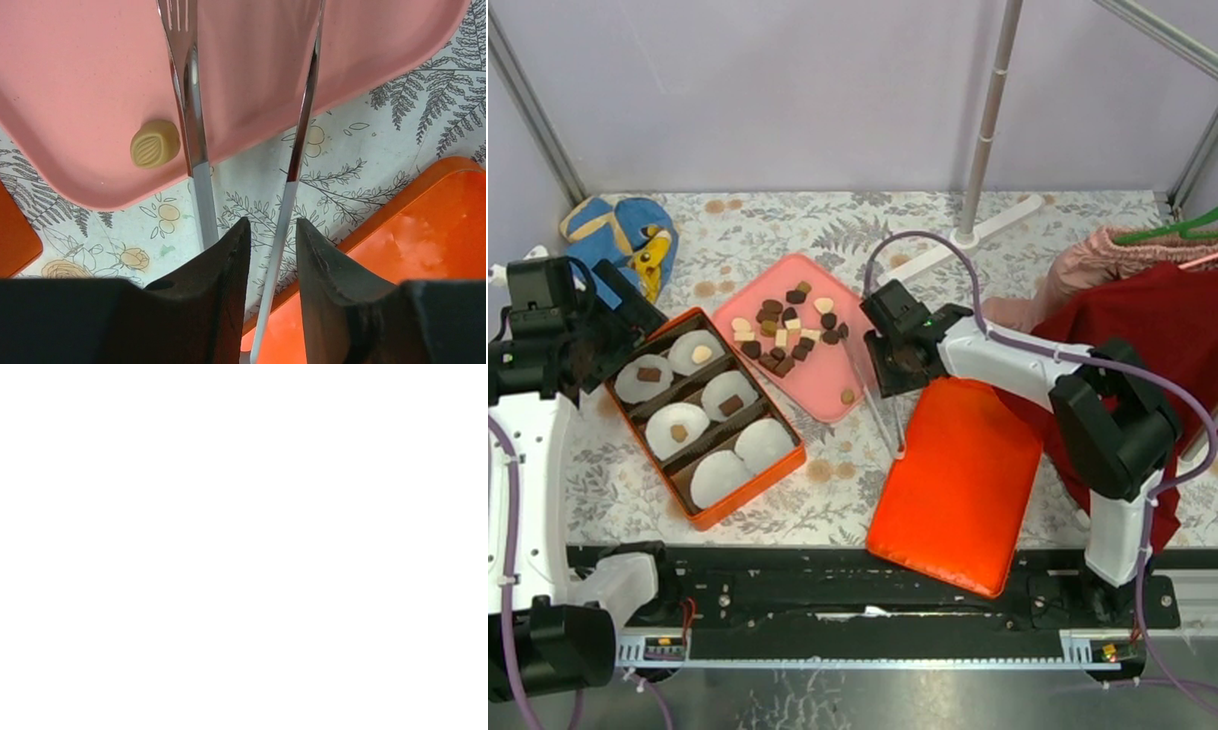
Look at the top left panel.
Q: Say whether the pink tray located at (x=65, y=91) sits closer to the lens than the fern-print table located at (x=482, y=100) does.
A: No
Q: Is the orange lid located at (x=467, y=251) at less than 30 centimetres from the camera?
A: Yes
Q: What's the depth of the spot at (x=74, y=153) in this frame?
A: The camera sees the spot at (x=74, y=153) at a depth of 18.9 centimetres.
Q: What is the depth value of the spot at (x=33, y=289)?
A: The spot at (x=33, y=289) has a depth from the camera of 3.6 centimetres.
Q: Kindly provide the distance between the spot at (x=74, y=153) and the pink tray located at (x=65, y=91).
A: The spot at (x=74, y=153) and the pink tray located at (x=65, y=91) are 3.3 centimetres apart.
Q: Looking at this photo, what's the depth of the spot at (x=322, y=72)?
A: Looking through the camera, the spot at (x=322, y=72) is about 14.7 centimetres away.
